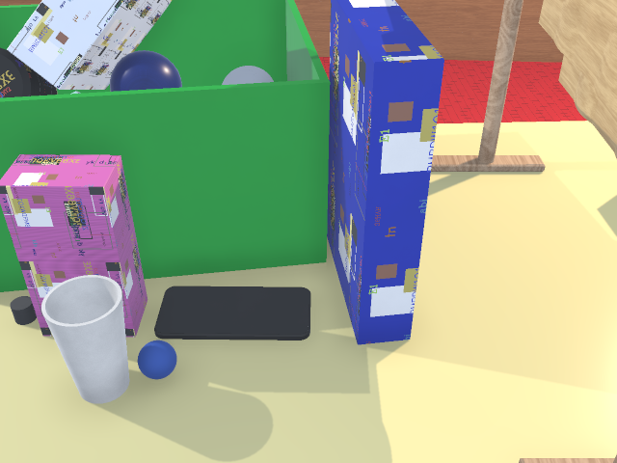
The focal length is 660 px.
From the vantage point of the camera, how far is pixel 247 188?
693 mm

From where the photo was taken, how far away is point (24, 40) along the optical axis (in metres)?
0.65

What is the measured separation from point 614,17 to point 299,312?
39.0 cm

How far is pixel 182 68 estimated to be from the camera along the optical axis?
0.91m

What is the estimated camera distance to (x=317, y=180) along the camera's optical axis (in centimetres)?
70.0

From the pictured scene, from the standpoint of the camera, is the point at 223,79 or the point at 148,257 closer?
the point at 148,257

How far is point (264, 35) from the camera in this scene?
35.35 inches

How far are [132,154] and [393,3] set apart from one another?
28.8 centimetres

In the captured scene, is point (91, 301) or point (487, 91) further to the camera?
point (487, 91)

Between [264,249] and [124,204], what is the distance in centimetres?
17.7

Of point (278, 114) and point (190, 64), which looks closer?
point (278, 114)

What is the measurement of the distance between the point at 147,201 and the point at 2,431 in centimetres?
25.3

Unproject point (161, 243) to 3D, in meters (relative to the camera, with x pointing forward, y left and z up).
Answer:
(0.717, 0.159, -0.013)

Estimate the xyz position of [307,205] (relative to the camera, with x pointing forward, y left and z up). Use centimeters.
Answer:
(71.6, 0.2, 2.8)

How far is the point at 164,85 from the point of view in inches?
26.54

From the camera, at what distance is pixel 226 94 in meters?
0.63

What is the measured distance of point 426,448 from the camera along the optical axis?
1.835ft
